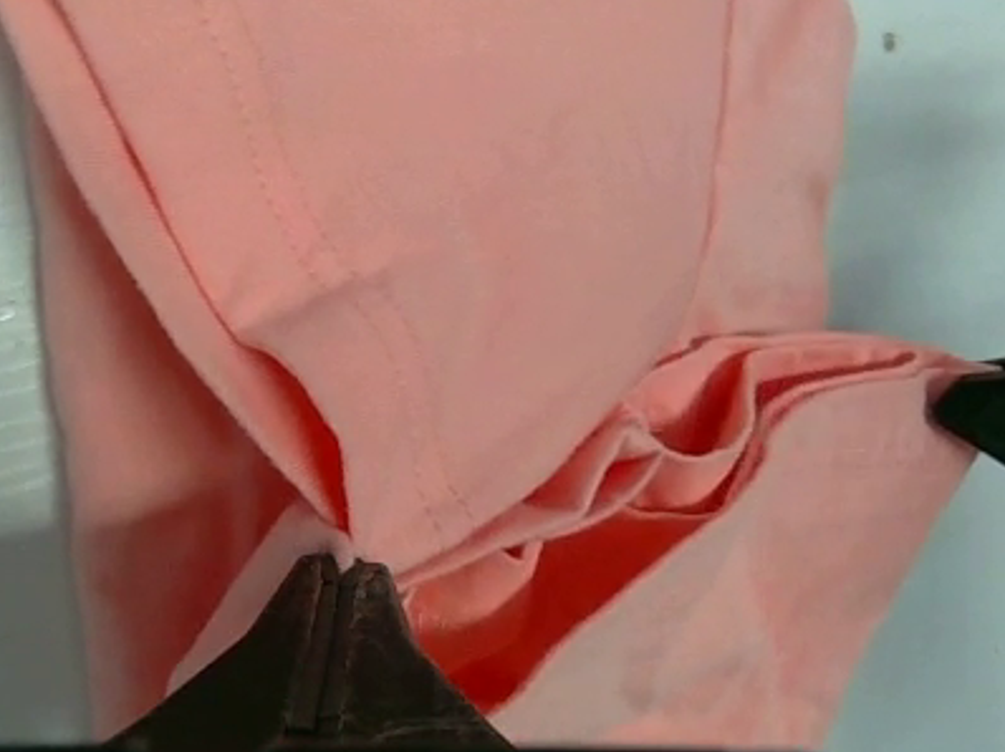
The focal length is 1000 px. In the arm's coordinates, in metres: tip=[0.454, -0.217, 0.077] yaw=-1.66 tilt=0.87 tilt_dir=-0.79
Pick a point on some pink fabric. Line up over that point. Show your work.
Pink fabric: pixel (435, 157)
Where the gripper would land: (190, 503)
Error right in the picture ≈ 0.055 m
Error up in the picture ≈ 0.064 m
Picture right, in the arm's axes = (cos(yaw), sin(yaw)) = (cos(-1.66), sin(-1.66)) = (-0.089, -0.996)
Picture up, in the arm's axes = (-sin(yaw), cos(yaw)) = (0.996, -0.089)
Move = error right × picture right + error up × picture up = 0.055 × (-0.089, -0.996) + 0.064 × (0.996, -0.089) = (0.059, -0.060) m
Target = tip + move = (0.454, -0.217) + (0.059, -0.060) = (0.513, -0.277) m
Distance to move = √(0.059² + (-0.060)²) = 0.084 m
Lined up before moving (within 0.02 m)? 0.084 ≥ 0.02, so no
